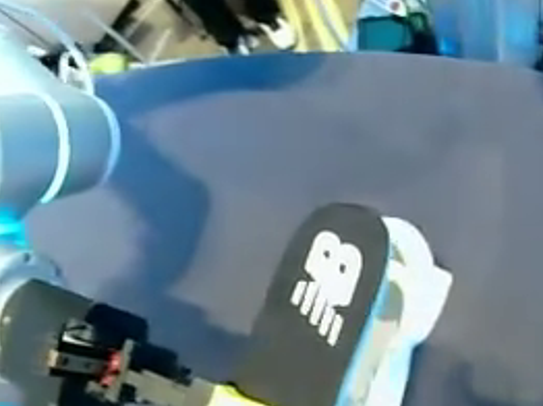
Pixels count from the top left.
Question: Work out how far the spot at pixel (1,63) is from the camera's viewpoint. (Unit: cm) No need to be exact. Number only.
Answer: 36

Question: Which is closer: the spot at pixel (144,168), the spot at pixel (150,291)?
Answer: spot at pixel (150,291)

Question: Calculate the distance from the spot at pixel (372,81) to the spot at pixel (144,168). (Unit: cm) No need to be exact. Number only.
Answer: 35

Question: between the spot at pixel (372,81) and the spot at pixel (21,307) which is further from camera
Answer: spot at pixel (372,81)

